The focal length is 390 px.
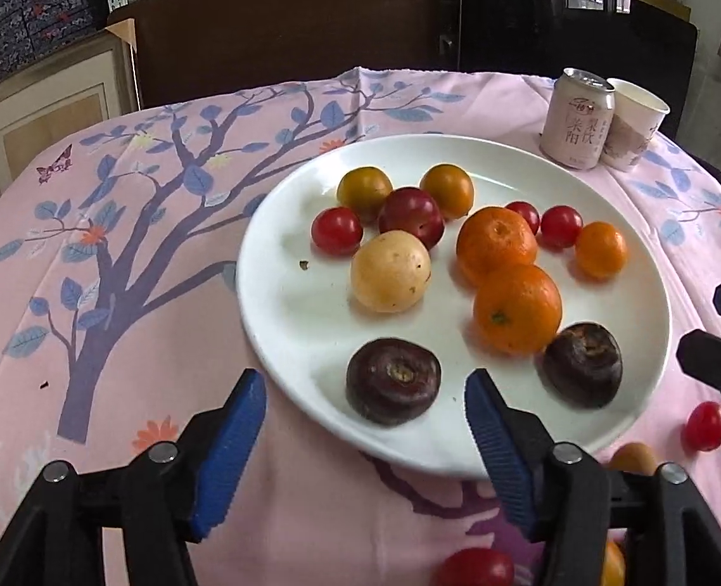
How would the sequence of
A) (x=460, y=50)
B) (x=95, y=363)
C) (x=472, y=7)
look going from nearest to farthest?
(x=95, y=363) < (x=472, y=7) < (x=460, y=50)

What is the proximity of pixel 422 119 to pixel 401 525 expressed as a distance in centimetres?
35.9

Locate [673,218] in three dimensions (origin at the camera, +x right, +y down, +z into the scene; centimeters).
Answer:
(29.4, -6.7, 27.4)

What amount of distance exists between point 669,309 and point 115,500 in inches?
10.10

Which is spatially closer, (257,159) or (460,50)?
(257,159)

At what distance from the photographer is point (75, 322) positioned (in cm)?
21.1

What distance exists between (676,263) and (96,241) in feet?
1.555

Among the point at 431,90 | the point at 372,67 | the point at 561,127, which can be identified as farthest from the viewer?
the point at 372,67

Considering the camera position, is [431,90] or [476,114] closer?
[476,114]

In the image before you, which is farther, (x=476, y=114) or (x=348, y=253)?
(x=476, y=114)

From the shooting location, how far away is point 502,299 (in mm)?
169

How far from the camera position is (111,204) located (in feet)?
0.958

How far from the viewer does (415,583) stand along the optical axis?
0.420 ft

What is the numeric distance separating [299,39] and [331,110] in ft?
2.187

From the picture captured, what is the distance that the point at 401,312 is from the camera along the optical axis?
0.213 meters

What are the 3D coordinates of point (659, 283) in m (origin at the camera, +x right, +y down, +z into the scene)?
(0.182, -0.004, 0.186)

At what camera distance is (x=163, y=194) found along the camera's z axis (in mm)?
295

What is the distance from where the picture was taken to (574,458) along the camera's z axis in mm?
70

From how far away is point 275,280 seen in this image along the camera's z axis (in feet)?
0.698

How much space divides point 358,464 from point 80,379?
168mm

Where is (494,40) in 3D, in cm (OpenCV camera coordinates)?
(35.0, -65.6, 82.1)

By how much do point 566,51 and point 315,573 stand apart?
3.998ft

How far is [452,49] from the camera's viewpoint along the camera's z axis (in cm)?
91.3
